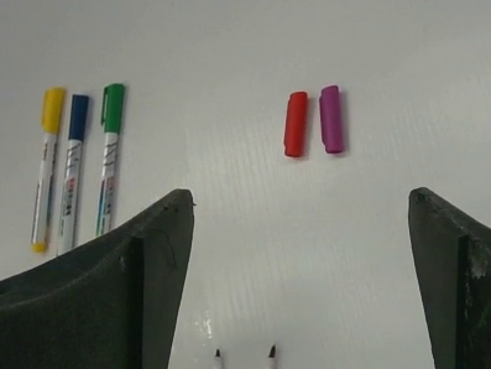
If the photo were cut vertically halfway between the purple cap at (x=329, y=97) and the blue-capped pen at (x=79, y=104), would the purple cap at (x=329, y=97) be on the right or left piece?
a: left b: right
b: right
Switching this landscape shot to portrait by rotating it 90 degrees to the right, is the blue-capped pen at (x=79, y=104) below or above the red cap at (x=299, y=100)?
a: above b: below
a: above
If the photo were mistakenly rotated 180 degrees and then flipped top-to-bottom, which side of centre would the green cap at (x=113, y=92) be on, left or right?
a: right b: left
a: right
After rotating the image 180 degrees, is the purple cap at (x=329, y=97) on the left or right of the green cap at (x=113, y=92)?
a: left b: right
a: left
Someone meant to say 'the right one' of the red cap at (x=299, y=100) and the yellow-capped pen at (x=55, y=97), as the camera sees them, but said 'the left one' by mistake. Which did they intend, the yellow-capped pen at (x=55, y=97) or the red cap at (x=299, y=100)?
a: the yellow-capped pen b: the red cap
b: the red cap
